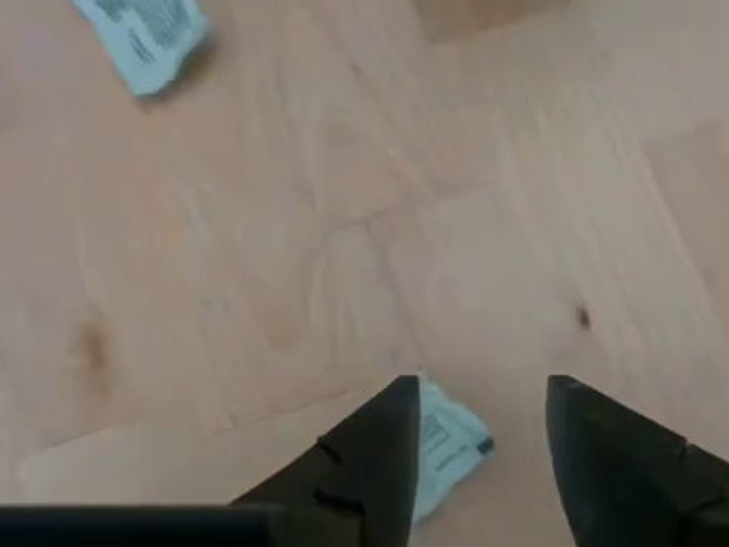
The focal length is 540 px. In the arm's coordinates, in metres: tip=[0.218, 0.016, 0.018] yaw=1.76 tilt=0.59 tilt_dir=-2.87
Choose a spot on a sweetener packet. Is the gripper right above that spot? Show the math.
Sweetener packet: pixel (443, 444)
Where the gripper would land: (476, 402)
Offset right in the picture ≈ -0.008 m
Offset up in the picture ≈ -0.011 m
Picture right, in the arm's axes = (cos(yaw), sin(yaw)) = (cos(1.76), sin(1.76)) = (-0.188, 0.982)
Picture up, in the arm's axes = (-sin(yaw), cos(yaw)) = (-0.982, -0.188)
Move = offset right * picture right + offset up * picture up = -0.008 * (-0.188, 0.982) + (-0.011) * (-0.982, -0.188) = (0.012, -0.006) m
Goal = tip + move = (0.218, 0.016) + (0.012, -0.006) = (0.230, 0.010) m
Length of the move = sqrt(0.012^2 + (-0.006)^2) = 0.013 m
Lined up (within 0.02 m)? 0.013 < 0.02, so yes
